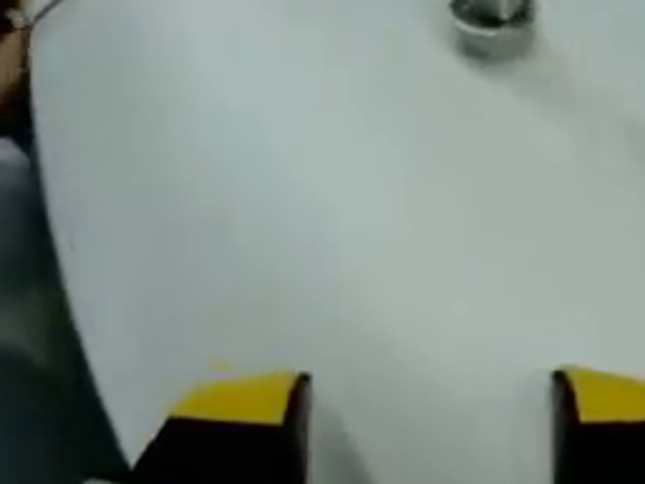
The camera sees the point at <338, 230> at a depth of 18 cm.
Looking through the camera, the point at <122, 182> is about 23 cm away.
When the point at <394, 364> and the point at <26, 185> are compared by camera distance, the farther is the point at <26, 185>.
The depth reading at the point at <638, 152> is 16 cm.
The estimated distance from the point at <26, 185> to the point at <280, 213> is 16 cm.
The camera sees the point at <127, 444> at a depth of 17 cm.
